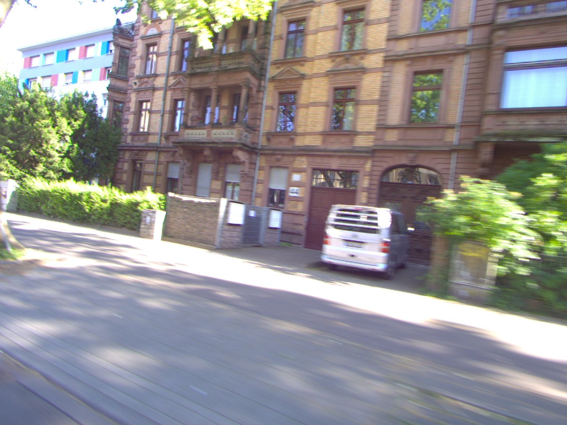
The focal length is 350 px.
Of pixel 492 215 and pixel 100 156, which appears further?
pixel 100 156

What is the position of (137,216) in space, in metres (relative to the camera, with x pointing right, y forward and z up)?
(-5.61, 13.33, -0.13)

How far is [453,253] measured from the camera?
8214mm

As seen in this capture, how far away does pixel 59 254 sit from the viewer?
25.1 ft

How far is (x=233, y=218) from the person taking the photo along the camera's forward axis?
12.3 m

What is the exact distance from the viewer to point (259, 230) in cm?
1444

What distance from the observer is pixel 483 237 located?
7.71 meters

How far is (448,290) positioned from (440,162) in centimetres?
744

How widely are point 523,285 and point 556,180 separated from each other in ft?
8.23

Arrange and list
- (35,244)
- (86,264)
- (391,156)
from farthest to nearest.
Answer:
(391,156), (35,244), (86,264)

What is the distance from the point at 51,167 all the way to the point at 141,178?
18.0 ft

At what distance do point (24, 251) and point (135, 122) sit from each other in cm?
1676

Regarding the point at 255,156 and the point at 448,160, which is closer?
the point at 448,160

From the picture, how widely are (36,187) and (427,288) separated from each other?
57.1 ft

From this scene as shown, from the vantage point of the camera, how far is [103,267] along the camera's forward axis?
22.6 feet

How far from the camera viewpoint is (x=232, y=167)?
18663 mm

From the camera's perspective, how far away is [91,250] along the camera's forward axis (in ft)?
28.9

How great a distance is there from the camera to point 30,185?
1652cm

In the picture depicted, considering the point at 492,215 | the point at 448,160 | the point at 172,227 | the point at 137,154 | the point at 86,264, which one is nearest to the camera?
the point at 86,264

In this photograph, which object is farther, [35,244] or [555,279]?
[35,244]

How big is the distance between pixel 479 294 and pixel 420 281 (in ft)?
8.73

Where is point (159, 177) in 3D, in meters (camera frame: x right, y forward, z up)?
(-7.52, 21.10, 2.02)

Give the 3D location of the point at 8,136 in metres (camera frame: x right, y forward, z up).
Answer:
(-13.48, 16.93, 3.59)
